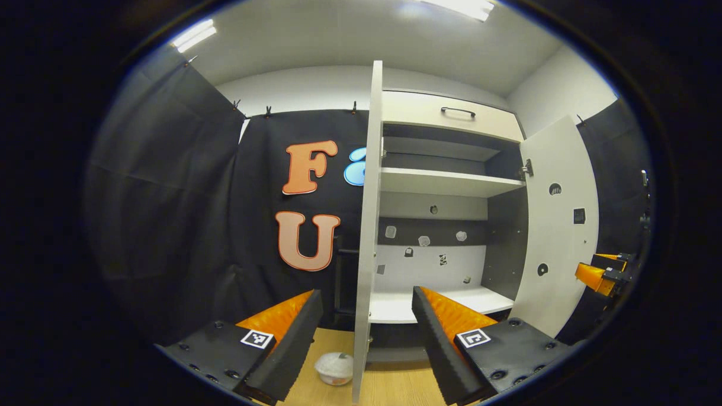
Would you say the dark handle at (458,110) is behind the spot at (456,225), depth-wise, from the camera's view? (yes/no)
no
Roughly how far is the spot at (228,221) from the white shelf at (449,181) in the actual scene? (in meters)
0.901
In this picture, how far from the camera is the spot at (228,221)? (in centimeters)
72.4
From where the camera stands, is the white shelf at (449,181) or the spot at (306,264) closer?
white shelf at (449,181)
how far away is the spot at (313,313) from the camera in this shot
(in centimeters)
12.5
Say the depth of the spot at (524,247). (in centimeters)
35.9
